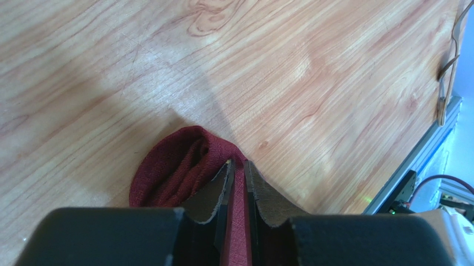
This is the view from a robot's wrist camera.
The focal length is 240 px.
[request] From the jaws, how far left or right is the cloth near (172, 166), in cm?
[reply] left by 3.9
